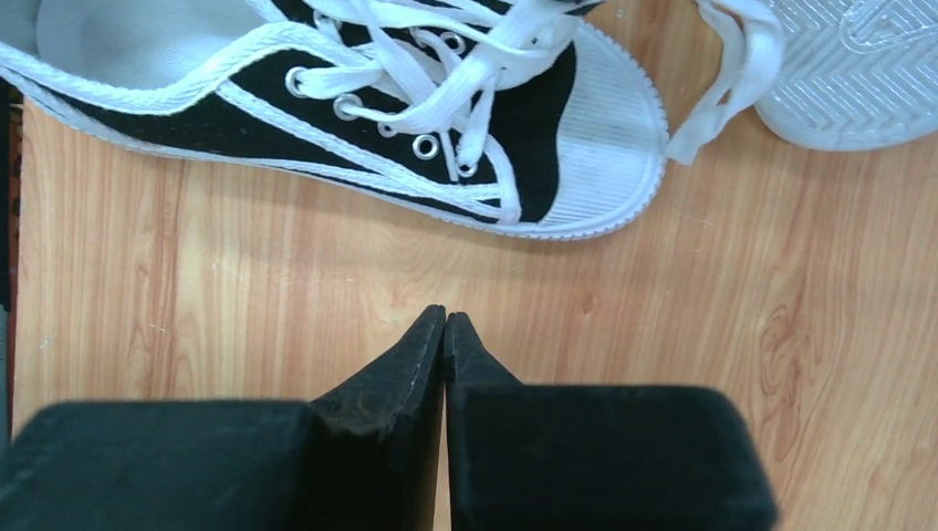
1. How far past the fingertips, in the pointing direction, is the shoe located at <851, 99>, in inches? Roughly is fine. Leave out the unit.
3
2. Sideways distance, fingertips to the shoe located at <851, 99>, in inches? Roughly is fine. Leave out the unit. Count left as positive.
-6
